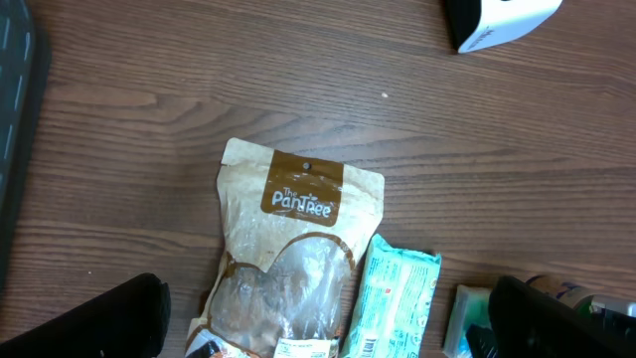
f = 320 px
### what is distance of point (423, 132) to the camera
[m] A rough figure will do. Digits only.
0.34

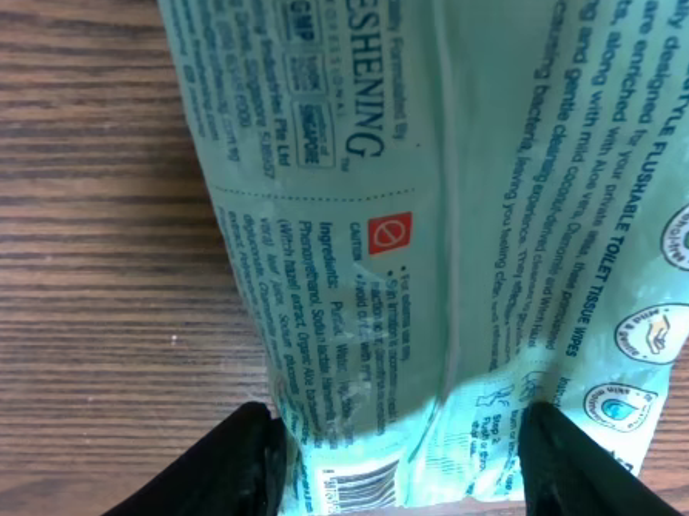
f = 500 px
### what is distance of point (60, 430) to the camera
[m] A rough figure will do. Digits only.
0.13

